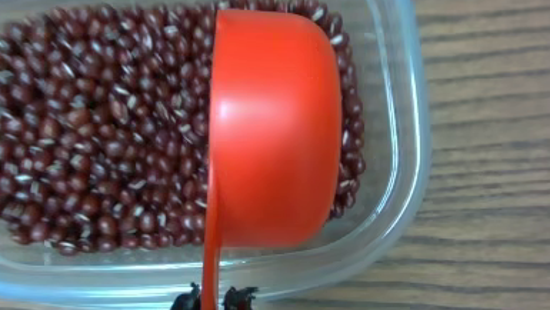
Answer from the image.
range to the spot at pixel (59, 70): 0.16 m.
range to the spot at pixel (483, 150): 0.21 m.
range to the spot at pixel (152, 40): 0.16 m.
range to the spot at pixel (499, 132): 0.21 m.
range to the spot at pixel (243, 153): 0.10 m.
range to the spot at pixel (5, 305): 0.20 m.
